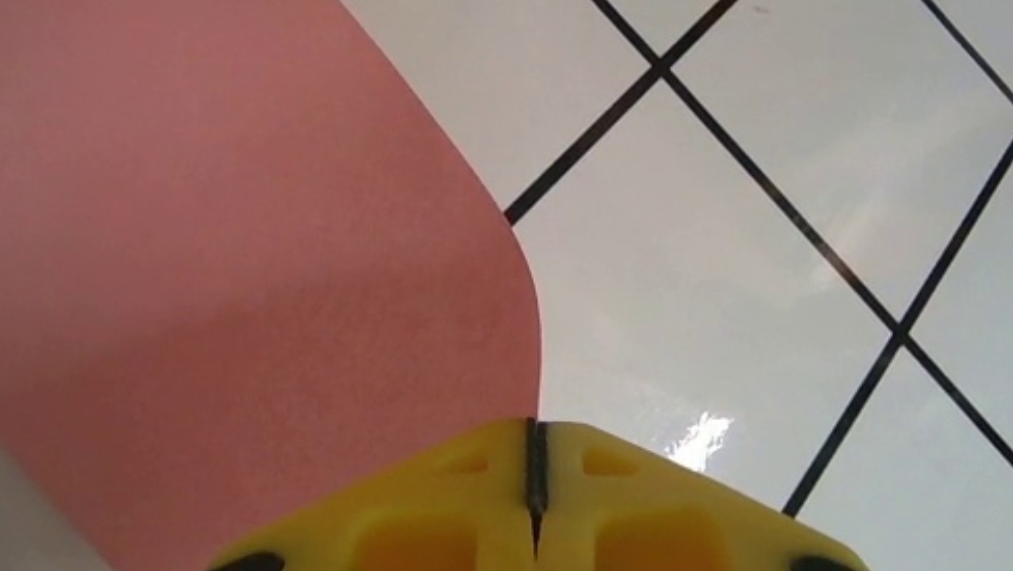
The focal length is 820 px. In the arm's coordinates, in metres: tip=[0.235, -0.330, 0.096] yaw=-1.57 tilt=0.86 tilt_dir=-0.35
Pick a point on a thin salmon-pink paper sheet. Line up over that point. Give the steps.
Thin salmon-pink paper sheet: at (177, 231)
Going straight down, the gripper lands at: (381, 456)
Offset right in the image ≈ -0.044 m
Offset up in the image ≈ 0.042 m
Image right, in the arm's axes = (cos(yaw), sin(yaw)) = (cos(-1.57), sin(-1.57)) = (0.001, -1.000)
Image up, in the arm's axes = (-sin(yaw), cos(yaw)) = (1.000, 0.001)
Move = offset right × image right + offset up × image up = -0.044 × (0.001, -1.000) + 0.042 × (1.000, 0.001) = (0.042, 0.044) m
New position = tip + move = (0.235, -0.330) + (0.042, 0.044) = (0.277, -0.286) m
Distance to move = √(0.042² + 0.044²) = 0.061 m
Lined up already (within 0.02 m)? 0.061 ≥ 0.02, so no
